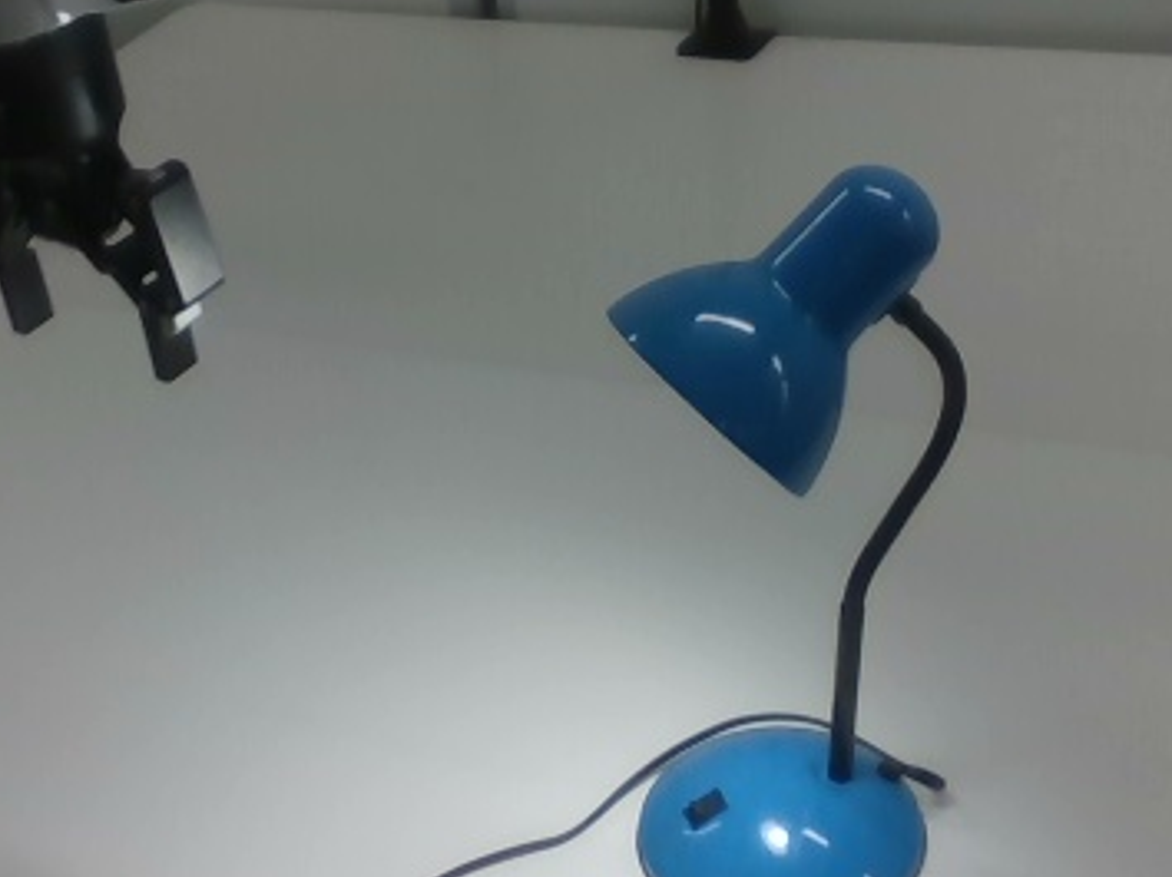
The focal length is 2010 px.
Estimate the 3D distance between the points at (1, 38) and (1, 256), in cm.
14.1
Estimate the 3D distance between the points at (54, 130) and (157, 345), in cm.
10.8
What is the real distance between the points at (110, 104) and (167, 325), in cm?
9.7
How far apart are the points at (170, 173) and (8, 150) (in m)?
0.07
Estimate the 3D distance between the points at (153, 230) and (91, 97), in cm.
5.9
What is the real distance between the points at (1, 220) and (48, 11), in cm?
12.4
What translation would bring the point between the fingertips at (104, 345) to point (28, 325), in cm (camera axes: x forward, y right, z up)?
1.9, -3.9, 1.0
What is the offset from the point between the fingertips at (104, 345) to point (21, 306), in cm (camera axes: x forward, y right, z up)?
1.2, -4.0, 1.9
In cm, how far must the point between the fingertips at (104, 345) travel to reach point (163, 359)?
5.1
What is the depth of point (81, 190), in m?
0.84
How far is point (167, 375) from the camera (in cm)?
88.4
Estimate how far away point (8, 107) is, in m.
0.81
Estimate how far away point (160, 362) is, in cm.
87.8
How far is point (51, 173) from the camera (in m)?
0.85
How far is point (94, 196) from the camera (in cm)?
83.8
